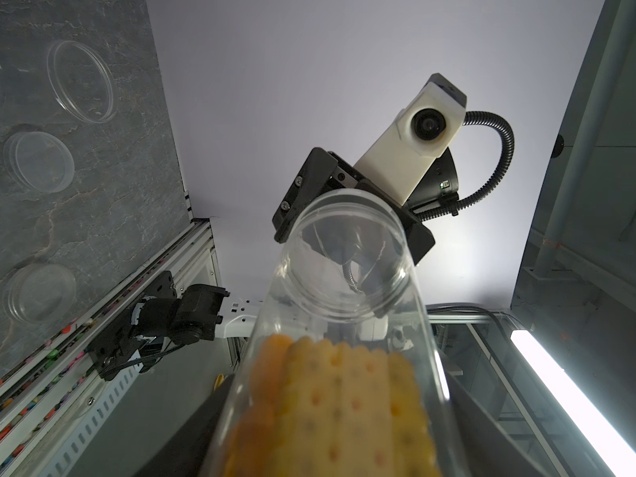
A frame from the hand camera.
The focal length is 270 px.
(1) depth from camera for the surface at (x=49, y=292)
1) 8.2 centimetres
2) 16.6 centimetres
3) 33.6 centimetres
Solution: 3)
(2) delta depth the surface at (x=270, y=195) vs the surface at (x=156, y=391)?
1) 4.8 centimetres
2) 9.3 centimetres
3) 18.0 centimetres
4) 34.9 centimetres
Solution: 3)
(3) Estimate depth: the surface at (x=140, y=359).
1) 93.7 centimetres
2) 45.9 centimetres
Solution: 2)
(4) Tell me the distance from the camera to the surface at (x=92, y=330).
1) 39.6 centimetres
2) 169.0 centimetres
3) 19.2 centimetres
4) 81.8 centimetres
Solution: 1)
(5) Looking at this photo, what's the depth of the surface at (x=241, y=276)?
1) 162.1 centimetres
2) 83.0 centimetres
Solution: 2)
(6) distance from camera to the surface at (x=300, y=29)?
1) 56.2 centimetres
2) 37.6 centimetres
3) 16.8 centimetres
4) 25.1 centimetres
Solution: 1)
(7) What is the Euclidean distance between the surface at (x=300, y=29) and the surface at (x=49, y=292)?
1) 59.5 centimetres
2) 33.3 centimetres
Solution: 1)
